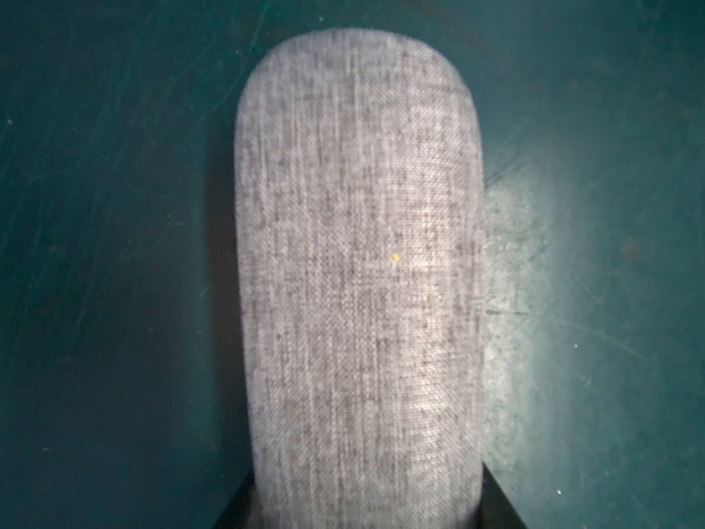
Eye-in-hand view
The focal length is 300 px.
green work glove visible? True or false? False
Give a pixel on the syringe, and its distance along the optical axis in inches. I can't see the syringe here.
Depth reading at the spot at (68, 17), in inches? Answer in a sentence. I'd estimate 4.0 in.
